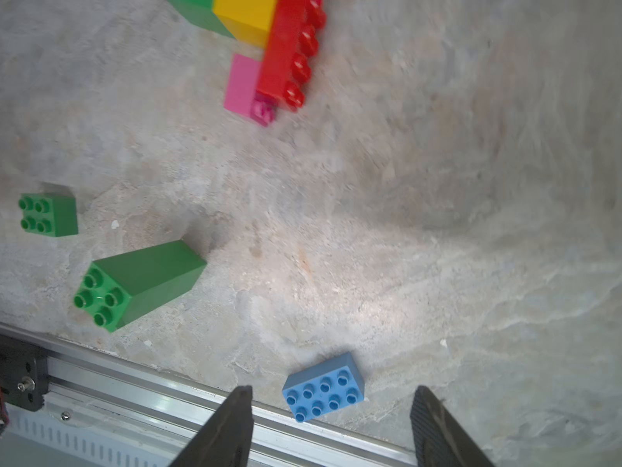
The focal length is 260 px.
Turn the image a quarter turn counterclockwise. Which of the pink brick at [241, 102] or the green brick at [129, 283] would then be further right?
The green brick
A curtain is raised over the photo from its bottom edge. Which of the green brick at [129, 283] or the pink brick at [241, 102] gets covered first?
The green brick
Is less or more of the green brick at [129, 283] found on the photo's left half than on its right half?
More
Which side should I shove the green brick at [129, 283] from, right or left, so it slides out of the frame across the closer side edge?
Right
